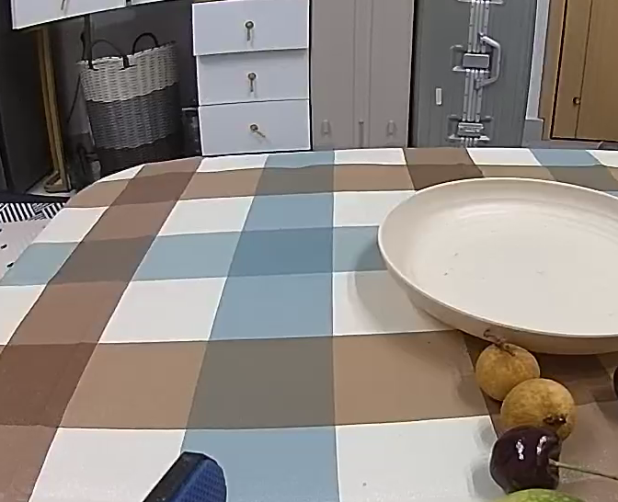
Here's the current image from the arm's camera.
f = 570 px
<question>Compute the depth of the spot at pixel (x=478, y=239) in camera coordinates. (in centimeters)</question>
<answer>42.2 cm</answer>
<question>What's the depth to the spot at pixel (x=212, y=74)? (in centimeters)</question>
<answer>192.9 cm</answer>
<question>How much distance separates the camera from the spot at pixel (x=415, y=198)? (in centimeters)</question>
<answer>43.5 cm</answer>
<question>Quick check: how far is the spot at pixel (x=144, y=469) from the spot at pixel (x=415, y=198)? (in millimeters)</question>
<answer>284 mm</answer>
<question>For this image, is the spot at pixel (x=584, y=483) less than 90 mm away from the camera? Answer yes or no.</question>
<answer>no</answer>
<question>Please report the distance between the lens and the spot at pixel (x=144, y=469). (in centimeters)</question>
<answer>25.5 cm</answer>
